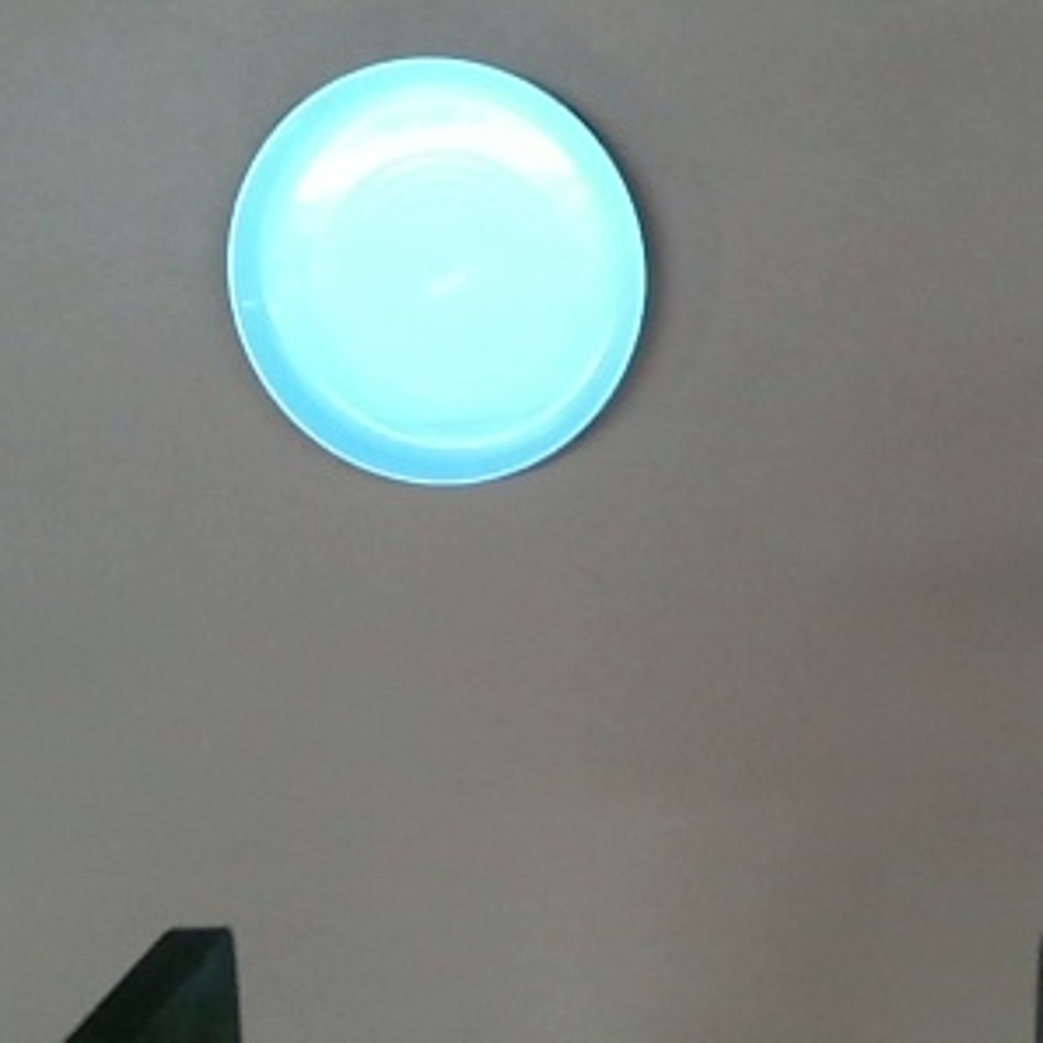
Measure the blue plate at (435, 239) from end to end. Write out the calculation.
True span ≈ 18.5 cm
Endpoints: (437, 61), (437, 484)
Apparent span = 484 − 61 = 423 px
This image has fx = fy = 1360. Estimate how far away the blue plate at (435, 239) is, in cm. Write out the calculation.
Depth = focal length × true span ÷ apparent span = 1360 × 18.5 ÷ 423 = 59.5 cm
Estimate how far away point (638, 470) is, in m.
0.63
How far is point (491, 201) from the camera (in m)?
0.60
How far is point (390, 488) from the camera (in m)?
0.63
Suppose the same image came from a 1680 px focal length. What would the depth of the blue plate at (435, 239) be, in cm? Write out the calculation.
Depth = focal length × true span ÷ apparent span = 1680 × 18.5 ÷ 423 = 73.5 cm
